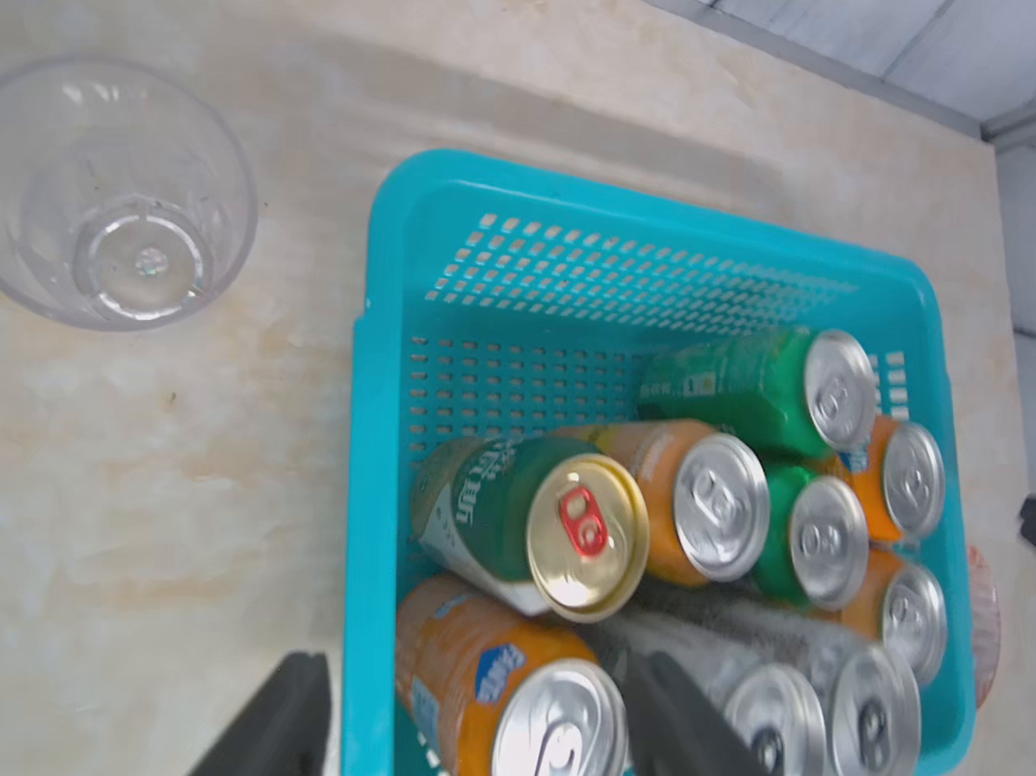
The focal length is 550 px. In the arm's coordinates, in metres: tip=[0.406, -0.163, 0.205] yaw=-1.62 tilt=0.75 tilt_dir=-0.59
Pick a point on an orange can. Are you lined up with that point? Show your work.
Orange can: pixel (505, 719)
Spot straight below the gripper: (339, 564)
Error right in the picture ≈ 0.052 m
Error up in the picture ≈ -0.046 m
Picture right, in the arm's axes = (cos(yaw), sin(yaw)) = (cos(-1.62), sin(-1.62)) = (-0.049, -0.999)
Picture up, in the arm's axes = (-sin(yaw), cos(yaw)) = (0.999, -0.049)
Move = error right · picture right + error up · picture up = 0.052 · (-0.049, -0.999) + (-0.046) · (0.999, -0.049) = (-0.049, -0.050) m
Target = tip + move = (0.406, -0.163) + (-0.049, -0.050) = (0.357, -0.213) m
Distance to move = √((-0.049)² + (-0.050)²) = 0.070 m
Lined up (within 0.02 m)? 0.070 ≥ 0.02, so no
